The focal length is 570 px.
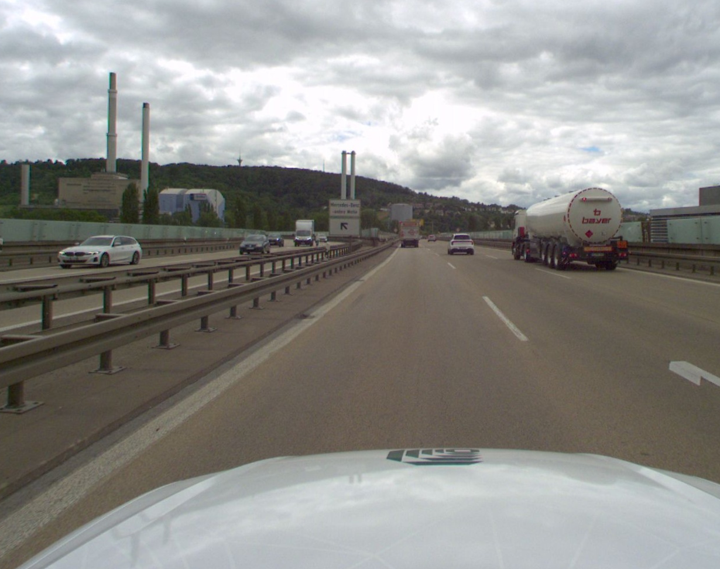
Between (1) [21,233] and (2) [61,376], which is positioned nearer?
(2) [61,376]

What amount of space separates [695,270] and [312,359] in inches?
697

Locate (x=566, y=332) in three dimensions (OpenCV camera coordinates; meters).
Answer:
(3.24, 0.73, 8.59)

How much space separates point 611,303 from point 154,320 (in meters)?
9.36

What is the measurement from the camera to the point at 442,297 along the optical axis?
1405 centimetres

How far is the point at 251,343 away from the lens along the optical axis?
849 centimetres

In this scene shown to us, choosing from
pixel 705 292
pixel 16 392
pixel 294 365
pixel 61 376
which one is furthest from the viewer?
pixel 705 292

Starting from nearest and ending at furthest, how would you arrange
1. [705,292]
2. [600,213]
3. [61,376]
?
[61,376] → [705,292] → [600,213]

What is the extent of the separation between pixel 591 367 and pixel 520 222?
91.1 feet

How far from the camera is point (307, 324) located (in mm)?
10211

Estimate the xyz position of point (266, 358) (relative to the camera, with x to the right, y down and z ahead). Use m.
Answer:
(-1.13, 0.90, 7.49)

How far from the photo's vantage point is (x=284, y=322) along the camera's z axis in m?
10.4

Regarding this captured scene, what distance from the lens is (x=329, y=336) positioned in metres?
8.89

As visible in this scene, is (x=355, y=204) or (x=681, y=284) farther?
(x=355, y=204)

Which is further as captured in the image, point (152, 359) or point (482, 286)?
point (482, 286)

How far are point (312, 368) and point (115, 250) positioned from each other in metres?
22.9

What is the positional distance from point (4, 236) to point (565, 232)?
2518 centimetres

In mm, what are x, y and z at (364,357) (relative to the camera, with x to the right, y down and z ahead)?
(112, 892, 7363)

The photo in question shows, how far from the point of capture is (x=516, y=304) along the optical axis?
12351 millimetres

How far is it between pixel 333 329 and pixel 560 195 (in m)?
20.1

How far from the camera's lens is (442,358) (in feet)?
23.2

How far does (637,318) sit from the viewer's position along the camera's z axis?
387 inches

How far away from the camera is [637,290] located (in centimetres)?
1442
